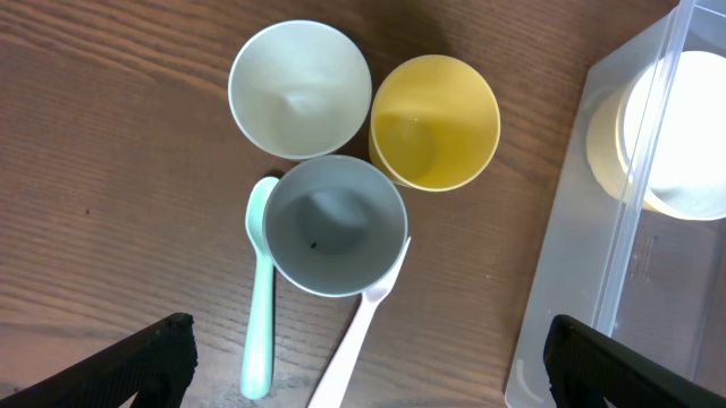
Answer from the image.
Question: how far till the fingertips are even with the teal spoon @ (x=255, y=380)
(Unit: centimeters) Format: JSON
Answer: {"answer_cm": 11.0}

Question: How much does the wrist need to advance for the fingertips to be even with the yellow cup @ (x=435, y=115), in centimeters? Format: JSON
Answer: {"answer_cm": 20.6}

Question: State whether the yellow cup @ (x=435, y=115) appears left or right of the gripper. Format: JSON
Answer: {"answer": "right"}

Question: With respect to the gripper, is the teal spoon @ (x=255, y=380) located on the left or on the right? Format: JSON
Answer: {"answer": "left"}

